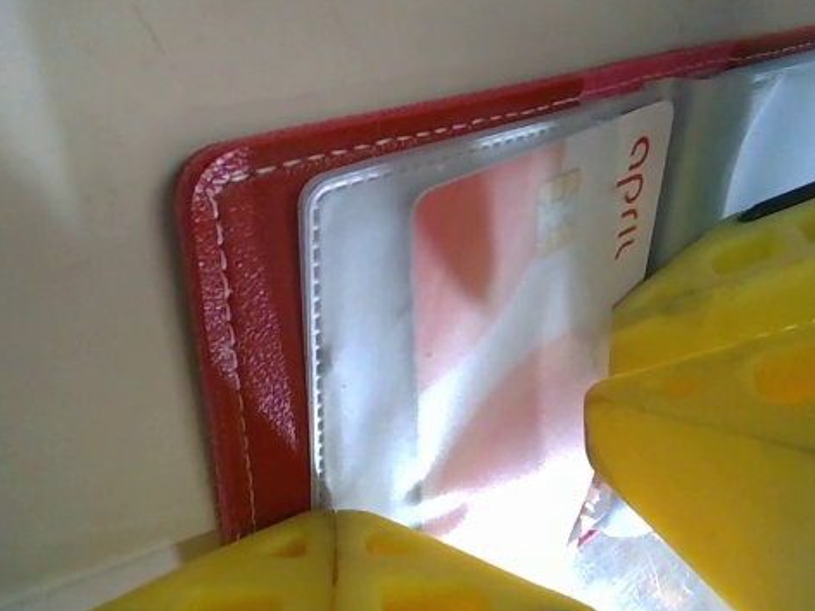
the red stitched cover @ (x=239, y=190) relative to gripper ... 0.4 inches left; 2.0 inches up; 0.2 inches back
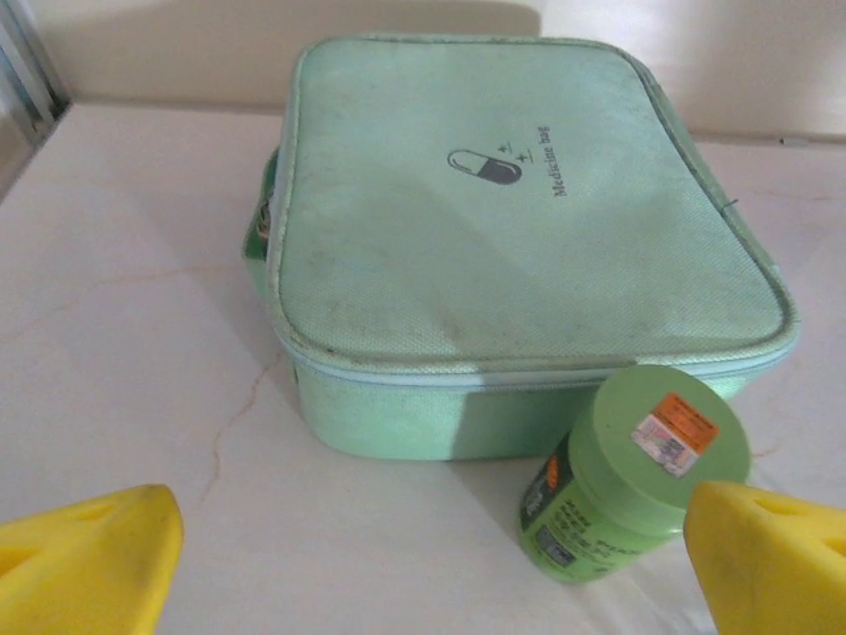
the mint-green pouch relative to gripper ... 1.2 inches right; 0.4 inches up; 6.1 inches forward
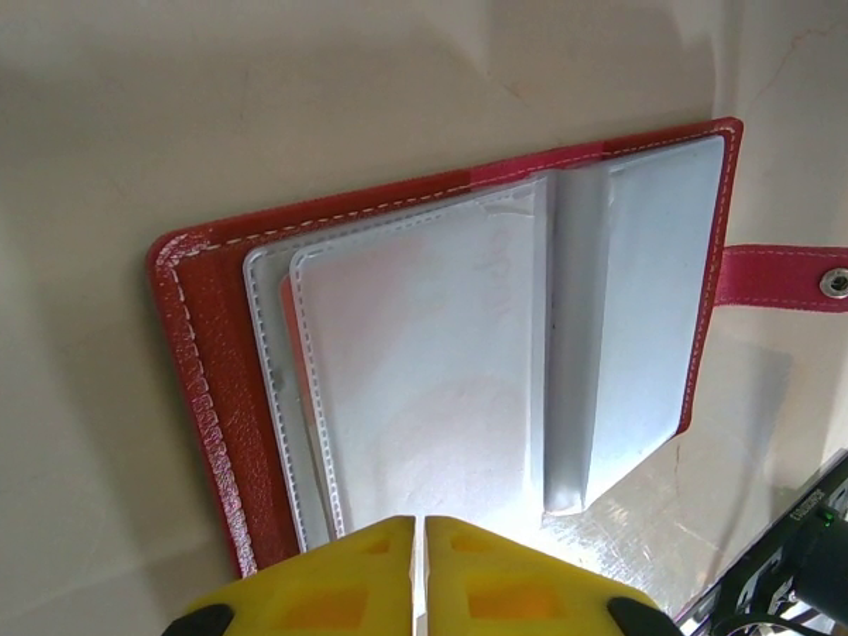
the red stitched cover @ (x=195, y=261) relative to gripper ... 1.2 inches left; 1.9 inches up; 0.2 inches forward
